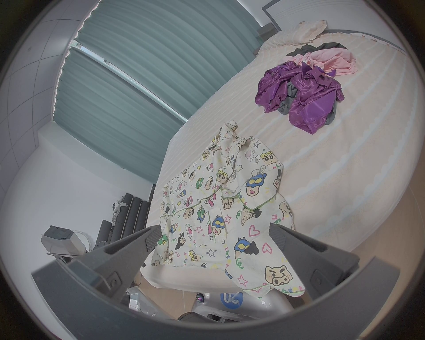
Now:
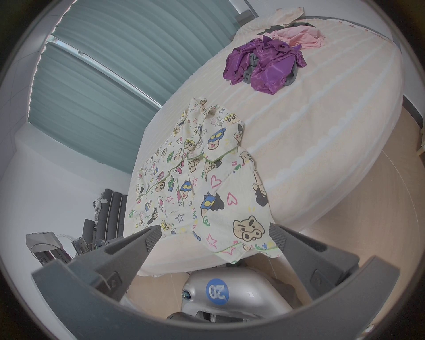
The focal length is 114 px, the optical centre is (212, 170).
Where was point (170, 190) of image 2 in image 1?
[199, 220]
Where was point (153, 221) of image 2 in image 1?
[181, 247]
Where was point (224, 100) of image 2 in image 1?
[258, 130]
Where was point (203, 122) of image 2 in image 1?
[237, 154]
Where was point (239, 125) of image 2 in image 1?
[278, 170]
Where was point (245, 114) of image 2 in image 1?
[283, 155]
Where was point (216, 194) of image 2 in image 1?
[252, 242]
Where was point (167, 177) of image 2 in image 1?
[196, 205]
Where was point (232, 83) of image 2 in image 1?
[266, 111]
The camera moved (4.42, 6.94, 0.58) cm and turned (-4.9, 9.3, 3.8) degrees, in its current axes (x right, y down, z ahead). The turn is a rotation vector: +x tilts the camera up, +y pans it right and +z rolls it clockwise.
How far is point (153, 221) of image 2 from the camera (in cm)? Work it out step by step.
Same point in image 1: (181, 247)
Lens distortion: too large to triangulate
Depth by eye ≈ 31.7 cm
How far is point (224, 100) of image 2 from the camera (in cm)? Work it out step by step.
Same point in image 1: (258, 130)
Lens distortion: too large to triangulate
Depth by eye ≈ 35.6 cm
